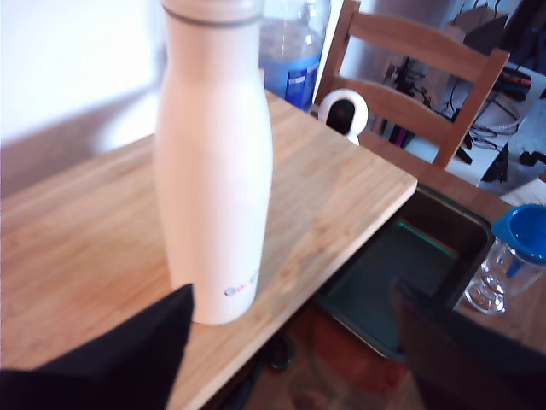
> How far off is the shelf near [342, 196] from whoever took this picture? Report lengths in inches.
16.8 in
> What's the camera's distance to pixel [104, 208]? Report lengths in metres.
0.379 m
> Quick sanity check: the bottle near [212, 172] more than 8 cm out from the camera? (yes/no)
yes
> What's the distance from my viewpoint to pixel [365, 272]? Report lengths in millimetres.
528 mm
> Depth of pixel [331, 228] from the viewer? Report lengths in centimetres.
39.5 cm
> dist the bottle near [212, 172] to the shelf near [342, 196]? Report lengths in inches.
10.0 in
